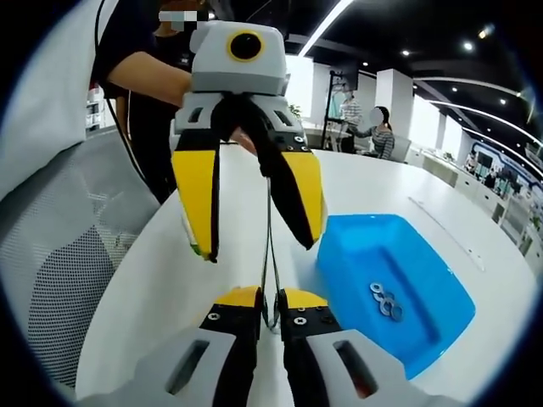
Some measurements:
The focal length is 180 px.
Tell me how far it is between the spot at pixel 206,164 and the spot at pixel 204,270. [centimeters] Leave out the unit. 13
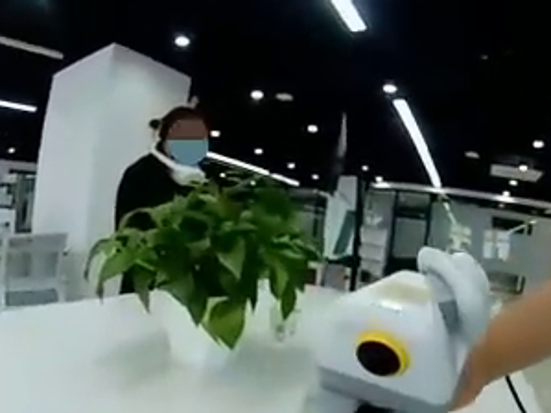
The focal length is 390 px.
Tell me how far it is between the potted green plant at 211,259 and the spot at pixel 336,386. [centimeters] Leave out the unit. 41
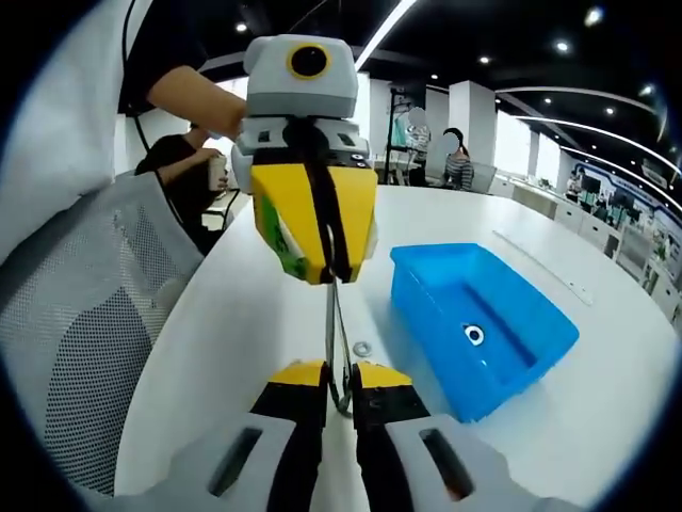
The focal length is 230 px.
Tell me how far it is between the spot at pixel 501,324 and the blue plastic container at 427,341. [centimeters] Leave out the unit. 10
